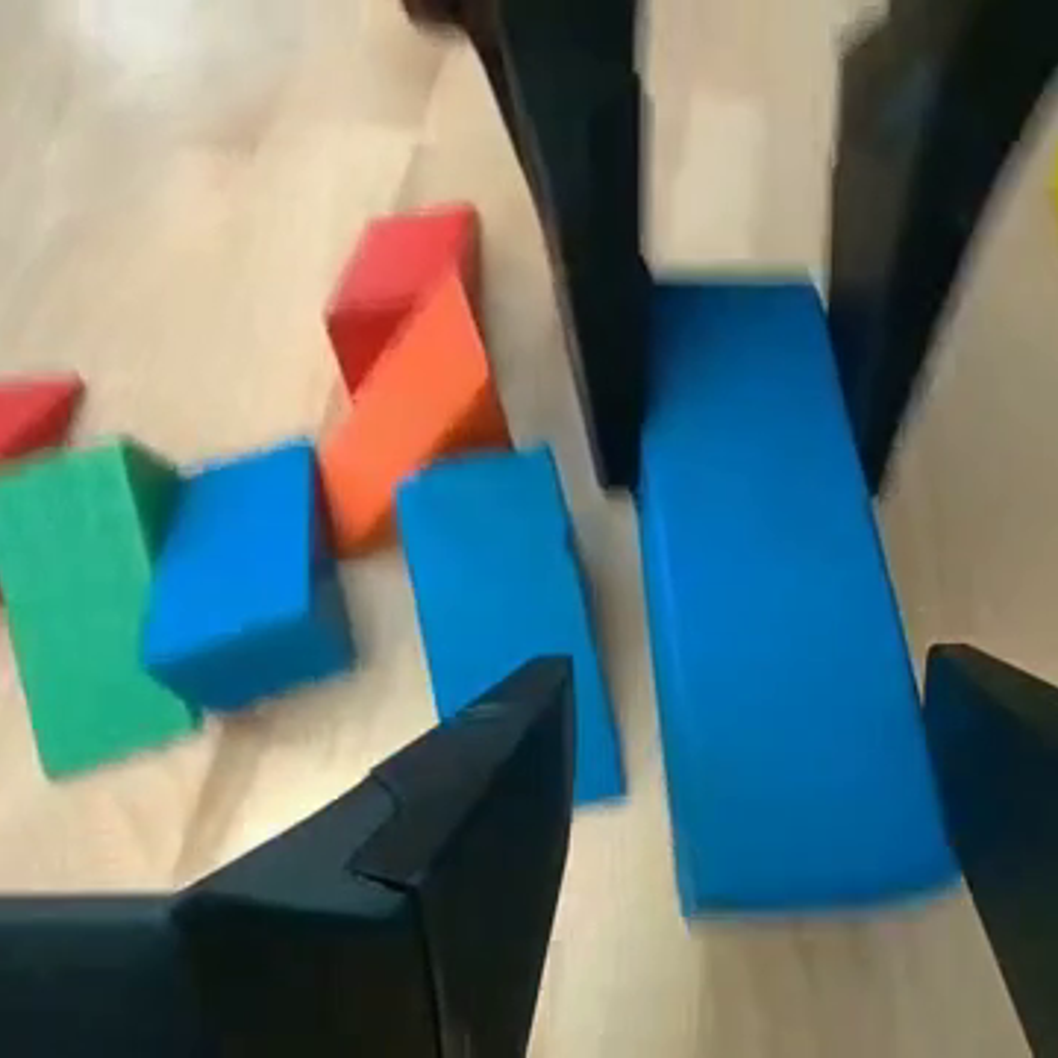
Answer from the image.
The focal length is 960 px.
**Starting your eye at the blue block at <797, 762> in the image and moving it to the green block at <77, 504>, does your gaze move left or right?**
Left.

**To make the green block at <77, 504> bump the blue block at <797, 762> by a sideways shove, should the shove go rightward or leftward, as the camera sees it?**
Rightward.

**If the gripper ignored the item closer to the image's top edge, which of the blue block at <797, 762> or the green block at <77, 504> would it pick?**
The blue block.

